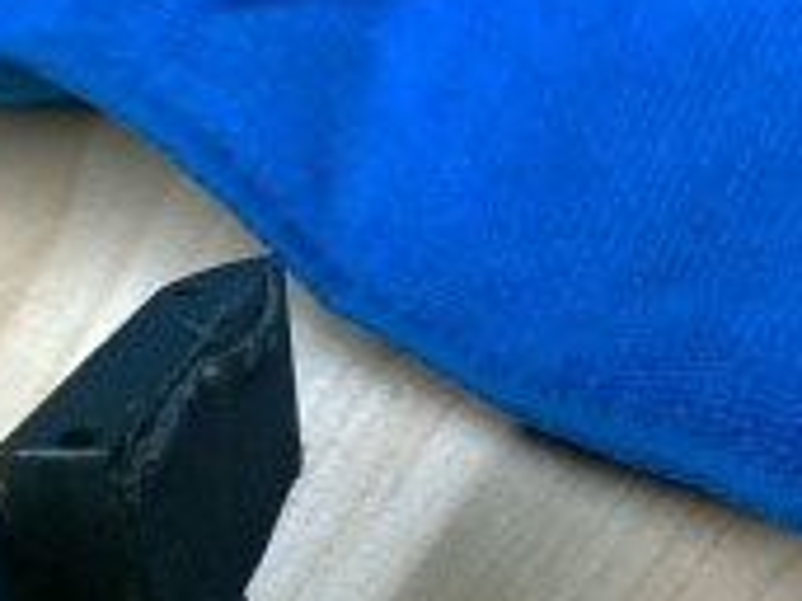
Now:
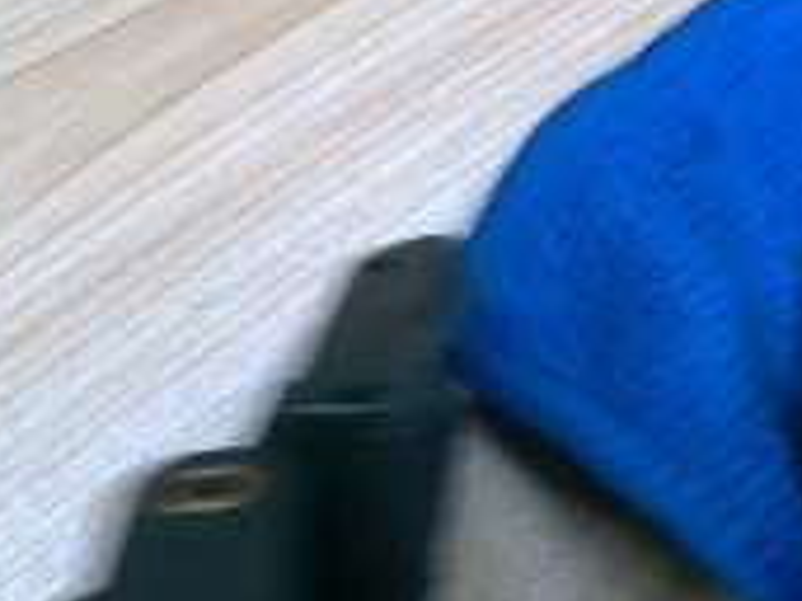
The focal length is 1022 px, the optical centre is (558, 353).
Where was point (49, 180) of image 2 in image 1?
out of view
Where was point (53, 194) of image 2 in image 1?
out of view
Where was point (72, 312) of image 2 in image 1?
out of view
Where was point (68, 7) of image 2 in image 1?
out of view
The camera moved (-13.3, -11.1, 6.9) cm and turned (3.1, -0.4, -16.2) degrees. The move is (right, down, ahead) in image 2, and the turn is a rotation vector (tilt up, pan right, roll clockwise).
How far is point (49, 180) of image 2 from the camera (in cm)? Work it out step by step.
Same point in image 1: out of view, so can't triangulate
Depth by eye: about 12.1 cm
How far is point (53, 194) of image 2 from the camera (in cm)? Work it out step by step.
Same point in image 1: out of view, so can't triangulate
Depth by eye: about 12.0 cm
